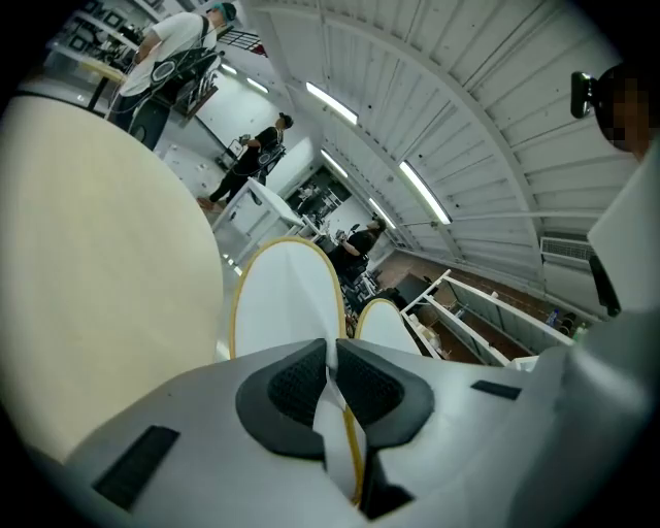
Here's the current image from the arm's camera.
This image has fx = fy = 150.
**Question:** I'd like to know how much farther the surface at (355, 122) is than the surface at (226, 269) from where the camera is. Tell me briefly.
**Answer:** 0.67 metres farther.

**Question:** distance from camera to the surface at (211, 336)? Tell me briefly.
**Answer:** Its depth is about 0.22 metres.

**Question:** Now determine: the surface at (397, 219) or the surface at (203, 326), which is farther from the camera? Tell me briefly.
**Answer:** The surface at (397, 219) is deeper.

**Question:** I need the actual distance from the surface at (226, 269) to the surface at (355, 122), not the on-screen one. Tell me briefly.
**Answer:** Just about 2.88 metres.

